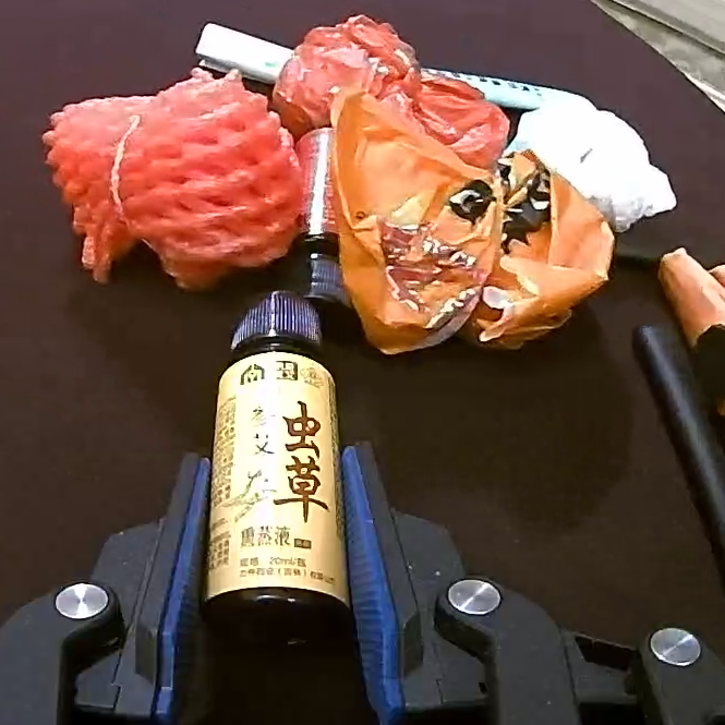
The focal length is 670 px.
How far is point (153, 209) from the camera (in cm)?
15.2
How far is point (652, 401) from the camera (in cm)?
16.2
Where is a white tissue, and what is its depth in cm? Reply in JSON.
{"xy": [578, 143], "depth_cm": 19.2}
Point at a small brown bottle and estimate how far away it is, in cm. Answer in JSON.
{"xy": [275, 536], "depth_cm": 10.0}
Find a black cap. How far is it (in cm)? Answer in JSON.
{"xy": [280, 315], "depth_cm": 13.6}
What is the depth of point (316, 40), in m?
0.207
